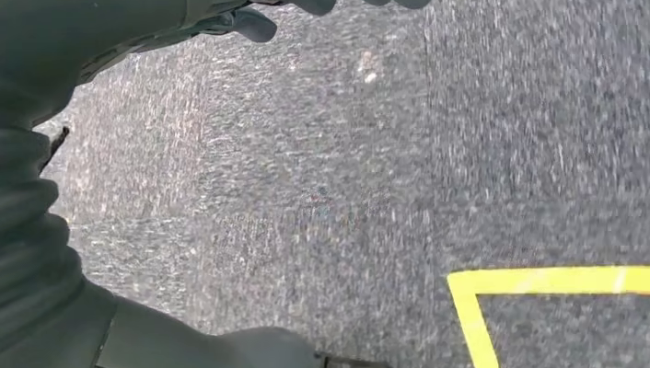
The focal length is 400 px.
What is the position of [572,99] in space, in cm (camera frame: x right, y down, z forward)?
(23.0, -7.9, 37.4)

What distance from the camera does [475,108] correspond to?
0.403 meters

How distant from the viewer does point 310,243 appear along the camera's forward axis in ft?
1.436

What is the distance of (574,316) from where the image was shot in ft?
1.130

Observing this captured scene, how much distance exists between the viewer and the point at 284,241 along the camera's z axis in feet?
1.472

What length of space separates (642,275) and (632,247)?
0.023 metres

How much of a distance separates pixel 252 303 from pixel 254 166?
0.520 feet

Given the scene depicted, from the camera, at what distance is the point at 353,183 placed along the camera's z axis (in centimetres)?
43.3

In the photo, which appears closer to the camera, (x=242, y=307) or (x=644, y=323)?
(x=644, y=323)

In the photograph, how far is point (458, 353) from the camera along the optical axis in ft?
1.216

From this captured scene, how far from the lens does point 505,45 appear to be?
0.404 meters

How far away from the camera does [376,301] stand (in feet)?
1.325

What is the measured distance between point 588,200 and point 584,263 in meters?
0.056

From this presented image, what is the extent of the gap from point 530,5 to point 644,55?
111 mm

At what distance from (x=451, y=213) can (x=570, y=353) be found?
0.150 meters

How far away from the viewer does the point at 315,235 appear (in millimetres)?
437

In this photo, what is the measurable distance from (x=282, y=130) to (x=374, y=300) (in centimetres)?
22.0

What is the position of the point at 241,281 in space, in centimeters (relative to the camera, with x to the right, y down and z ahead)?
(-9.7, 11.2, 45.8)

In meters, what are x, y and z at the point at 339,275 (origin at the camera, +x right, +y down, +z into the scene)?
(0.014, 0.096, 0.421)

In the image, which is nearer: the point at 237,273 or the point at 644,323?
the point at 644,323
